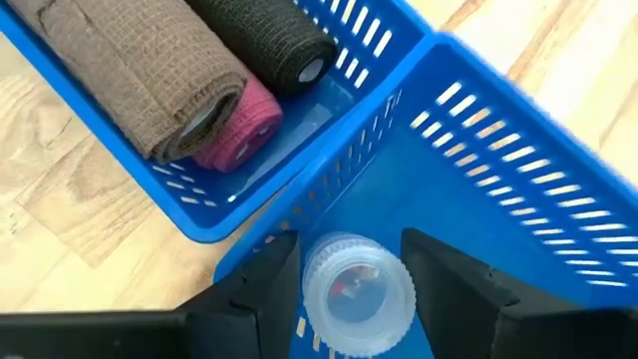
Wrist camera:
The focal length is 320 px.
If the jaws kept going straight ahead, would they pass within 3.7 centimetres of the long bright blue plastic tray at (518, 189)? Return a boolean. false
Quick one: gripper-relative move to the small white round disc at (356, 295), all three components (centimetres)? 0.1 to the right / 1.1 down / 1.5 back
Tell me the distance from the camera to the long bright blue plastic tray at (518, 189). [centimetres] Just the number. 15.8
